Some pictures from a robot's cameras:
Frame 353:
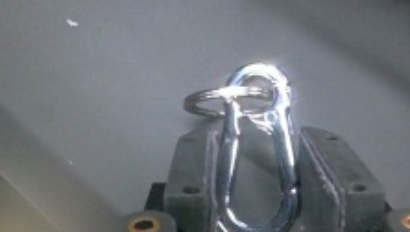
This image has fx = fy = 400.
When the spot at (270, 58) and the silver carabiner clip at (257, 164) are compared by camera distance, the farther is the spot at (270, 58).
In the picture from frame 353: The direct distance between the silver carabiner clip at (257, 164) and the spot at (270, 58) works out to 0.043 m.
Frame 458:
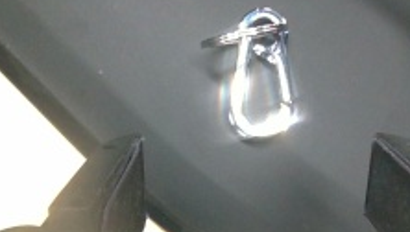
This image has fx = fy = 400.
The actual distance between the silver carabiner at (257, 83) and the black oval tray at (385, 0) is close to 0.058 m.
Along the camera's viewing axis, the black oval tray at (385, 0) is 0.153 m out.
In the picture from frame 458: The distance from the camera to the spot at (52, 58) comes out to 0.161 m.
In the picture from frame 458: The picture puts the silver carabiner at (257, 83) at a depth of 0.152 m.
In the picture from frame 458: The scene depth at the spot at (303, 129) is 0.148 m.
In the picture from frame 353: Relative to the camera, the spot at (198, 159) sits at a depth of 0.088 m.
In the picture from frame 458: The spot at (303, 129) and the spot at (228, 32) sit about 0.047 m from each other.
